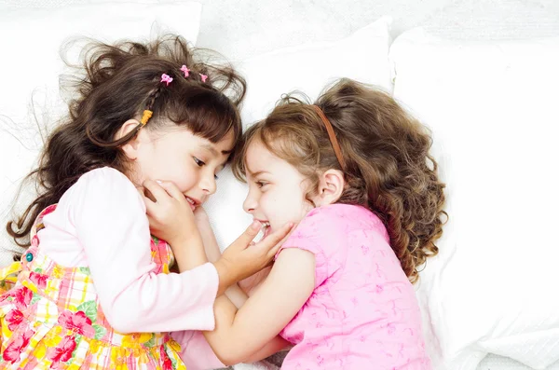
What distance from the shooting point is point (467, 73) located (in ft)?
4.61

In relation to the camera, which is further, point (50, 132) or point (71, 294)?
point (50, 132)

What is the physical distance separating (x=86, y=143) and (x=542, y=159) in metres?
0.96

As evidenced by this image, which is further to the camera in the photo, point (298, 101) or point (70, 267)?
point (298, 101)

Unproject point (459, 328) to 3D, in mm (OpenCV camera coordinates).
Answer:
(373, 296, 1275)

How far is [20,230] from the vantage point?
1362 mm

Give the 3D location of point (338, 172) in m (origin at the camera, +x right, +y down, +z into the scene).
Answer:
(0.12, -0.02, 1.24)

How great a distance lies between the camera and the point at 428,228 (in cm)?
131

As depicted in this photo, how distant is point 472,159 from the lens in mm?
1337

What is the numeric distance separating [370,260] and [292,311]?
0.17m

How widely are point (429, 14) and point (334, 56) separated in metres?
0.42

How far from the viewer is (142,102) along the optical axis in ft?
4.14

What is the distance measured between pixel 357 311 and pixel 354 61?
64cm

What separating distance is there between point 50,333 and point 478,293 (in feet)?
2.77

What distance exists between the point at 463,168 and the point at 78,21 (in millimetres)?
951

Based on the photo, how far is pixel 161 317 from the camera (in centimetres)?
109

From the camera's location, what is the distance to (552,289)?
126 centimetres

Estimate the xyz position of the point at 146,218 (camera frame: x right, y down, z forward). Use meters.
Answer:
(-0.24, 0.06, 1.12)

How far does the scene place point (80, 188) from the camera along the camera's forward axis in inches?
44.7

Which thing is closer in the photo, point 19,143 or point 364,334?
point 364,334

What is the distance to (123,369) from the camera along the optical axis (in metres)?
1.14
